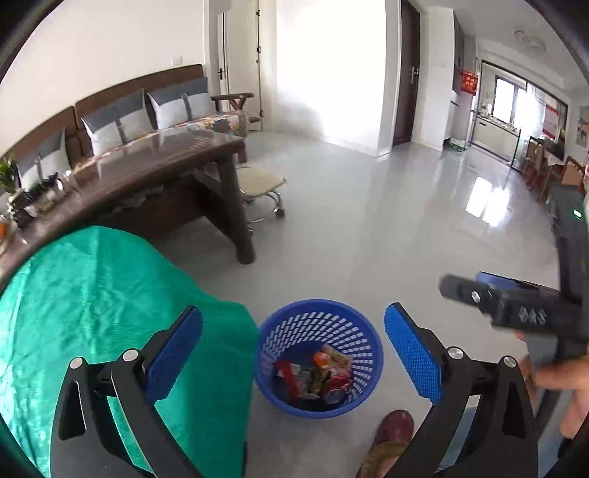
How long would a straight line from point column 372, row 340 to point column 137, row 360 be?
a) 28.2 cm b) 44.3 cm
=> b) 44.3 cm
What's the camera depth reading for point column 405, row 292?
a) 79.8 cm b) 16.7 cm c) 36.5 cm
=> a) 79.8 cm
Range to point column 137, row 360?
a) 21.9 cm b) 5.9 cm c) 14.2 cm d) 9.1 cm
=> b) 5.9 cm
